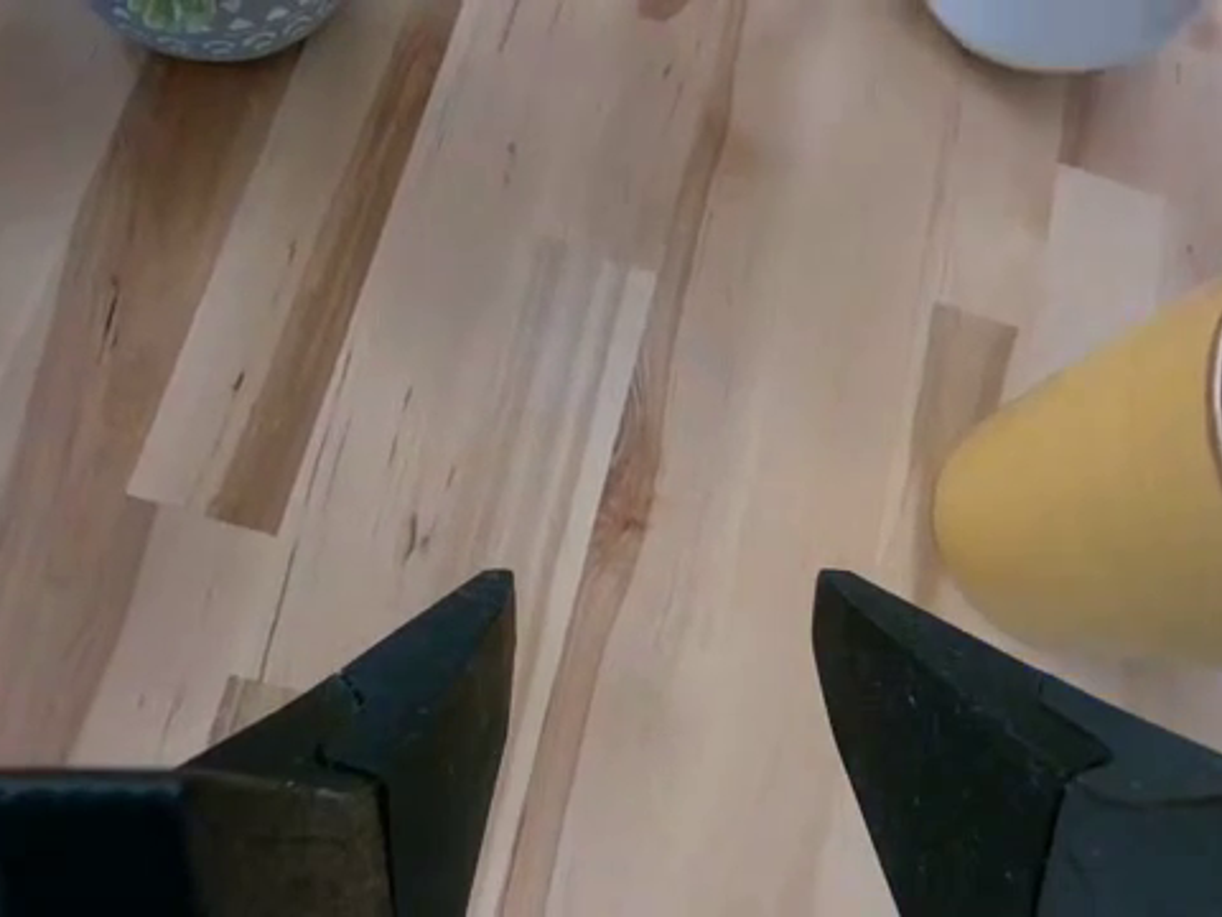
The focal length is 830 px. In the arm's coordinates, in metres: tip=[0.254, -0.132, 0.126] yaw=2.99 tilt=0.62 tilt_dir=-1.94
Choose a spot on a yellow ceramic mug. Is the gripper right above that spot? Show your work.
Yellow ceramic mug: pixel (1174, 497)
Spot straight below the gripper: (569, 647)
Error right in the image ≈ 0.110 m
Error up in the image ≈ 0.025 m
Image right, in the arm's axes = (cos(yaw), sin(yaw)) = (cos(2.99), sin(2.99)) = (-0.989, 0.151)
Image up, in the arm's axes = (-sin(yaw), cos(yaw)) = (-0.151, -0.989)
Move = error right × image right + error up × image up = 0.110 × (-0.989, 0.151) + 0.025 × (-0.151, -0.989) = (-0.113, -0.008) m
New position = tip + move = (0.254, -0.132) + (-0.113, -0.008) = (0.141, -0.140) m
Length of the move = √((-0.113)² + (-0.008)²) = 0.113 m
Lined up (within 0.02 m)? 0.113 ≥ 0.02, so no
